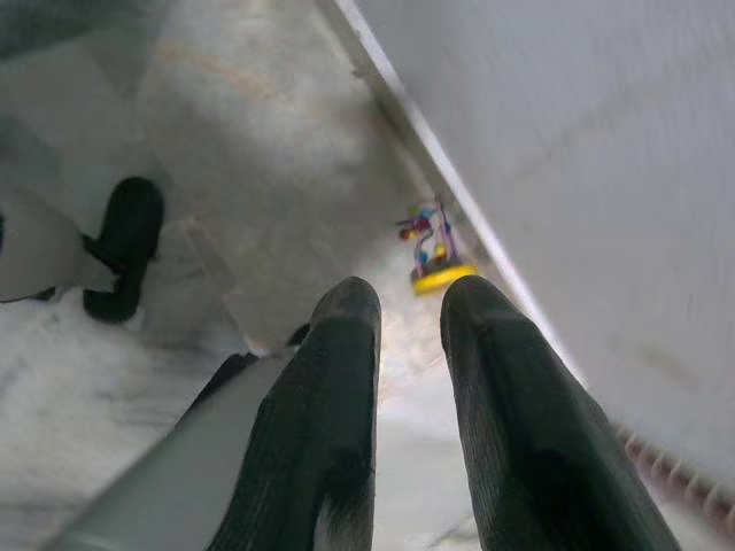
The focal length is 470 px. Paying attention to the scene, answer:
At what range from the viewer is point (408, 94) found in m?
0.539

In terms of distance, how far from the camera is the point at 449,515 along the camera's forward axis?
0.667m

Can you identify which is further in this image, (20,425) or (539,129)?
(20,425)

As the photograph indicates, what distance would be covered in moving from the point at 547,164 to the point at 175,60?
51.0cm

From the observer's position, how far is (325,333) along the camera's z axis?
0.075 metres

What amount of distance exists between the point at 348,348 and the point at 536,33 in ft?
0.842

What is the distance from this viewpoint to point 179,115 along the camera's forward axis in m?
0.615

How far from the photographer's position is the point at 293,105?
62.1 cm

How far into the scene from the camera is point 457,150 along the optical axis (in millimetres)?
494

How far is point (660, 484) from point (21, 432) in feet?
2.518

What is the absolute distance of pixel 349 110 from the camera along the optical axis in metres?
0.624

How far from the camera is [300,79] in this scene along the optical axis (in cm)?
61.9

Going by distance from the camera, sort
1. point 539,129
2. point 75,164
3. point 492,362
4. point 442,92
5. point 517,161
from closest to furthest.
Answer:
point 492,362
point 539,129
point 517,161
point 442,92
point 75,164

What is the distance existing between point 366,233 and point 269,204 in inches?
5.39

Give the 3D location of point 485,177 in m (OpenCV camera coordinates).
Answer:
(0.117, -0.092, 0.462)

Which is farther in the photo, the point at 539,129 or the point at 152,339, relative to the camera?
the point at 152,339

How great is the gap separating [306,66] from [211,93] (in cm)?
13.0

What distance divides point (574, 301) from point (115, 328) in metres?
0.575

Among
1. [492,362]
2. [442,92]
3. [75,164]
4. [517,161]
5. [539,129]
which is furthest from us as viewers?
[75,164]

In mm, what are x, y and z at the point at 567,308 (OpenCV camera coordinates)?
(202, 39, 468)

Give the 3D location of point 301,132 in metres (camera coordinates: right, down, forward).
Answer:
(-0.088, -0.183, 0.623)

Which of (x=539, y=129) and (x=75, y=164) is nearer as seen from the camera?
(x=539, y=129)

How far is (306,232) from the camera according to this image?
631mm
